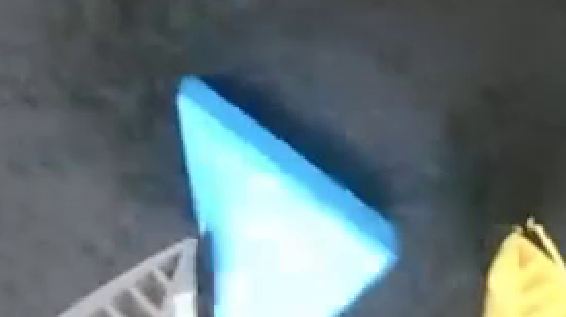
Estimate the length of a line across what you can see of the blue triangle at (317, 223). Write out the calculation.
Real span: about 2.2 cm
Opposite edges: (210, 242), (378, 213)
Span in the image = sqrt((378 - 210)^2 + (242 - 213)^2) = 170 px
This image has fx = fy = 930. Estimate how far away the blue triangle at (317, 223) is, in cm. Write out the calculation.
Distance from the camera = focal length * real span / span in the image = 930 * 2.2 / 170 = 12.0 cm
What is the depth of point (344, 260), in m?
0.12
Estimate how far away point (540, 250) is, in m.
0.12
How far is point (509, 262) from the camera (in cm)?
12.1
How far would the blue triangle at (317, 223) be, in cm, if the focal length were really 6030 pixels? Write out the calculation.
Distance from the camera = focal length * real span / span in the image = 6030 * 2.2 / 170 = 78.0 cm
